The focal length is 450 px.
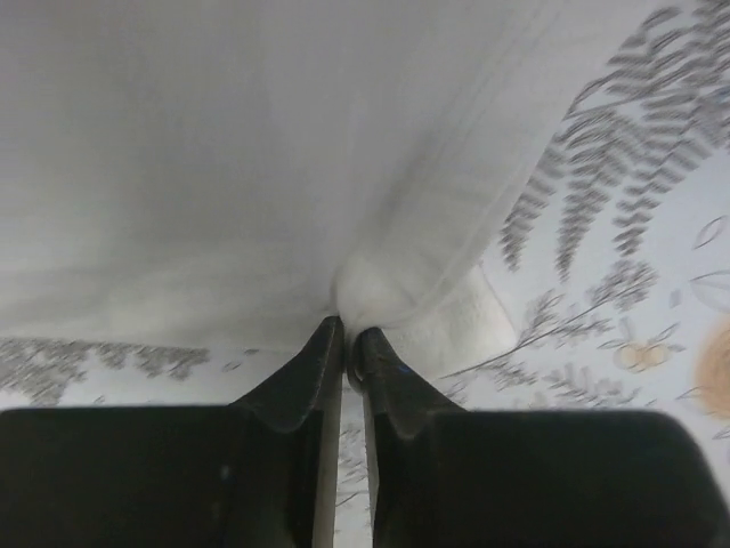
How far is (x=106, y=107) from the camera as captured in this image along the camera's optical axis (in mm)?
130

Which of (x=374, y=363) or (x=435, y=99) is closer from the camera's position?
(x=374, y=363)

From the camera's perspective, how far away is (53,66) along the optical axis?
0.127 metres

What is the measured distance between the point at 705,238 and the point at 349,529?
6.61 inches

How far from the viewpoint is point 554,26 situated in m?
0.129

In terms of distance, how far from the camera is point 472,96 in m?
0.134

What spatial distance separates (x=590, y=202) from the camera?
14.4 centimetres

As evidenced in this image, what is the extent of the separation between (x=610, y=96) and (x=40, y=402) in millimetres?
217

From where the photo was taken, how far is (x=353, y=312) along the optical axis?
0.498 ft

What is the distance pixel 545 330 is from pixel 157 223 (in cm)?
13.5

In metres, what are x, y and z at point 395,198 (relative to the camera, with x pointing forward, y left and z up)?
(0.143, -0.013, 0.026)

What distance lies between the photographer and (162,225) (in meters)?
0.141

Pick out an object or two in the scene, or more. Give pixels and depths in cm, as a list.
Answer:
- white cloth (388,291): 15.0 cm

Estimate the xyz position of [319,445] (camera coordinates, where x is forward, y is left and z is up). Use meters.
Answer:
(0.077, 0.006, -0.029)

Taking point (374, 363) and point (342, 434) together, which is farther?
point (342, 434)

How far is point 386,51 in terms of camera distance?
0.128 meters

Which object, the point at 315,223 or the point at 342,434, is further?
the point at 342,434

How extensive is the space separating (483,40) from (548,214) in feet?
0.186
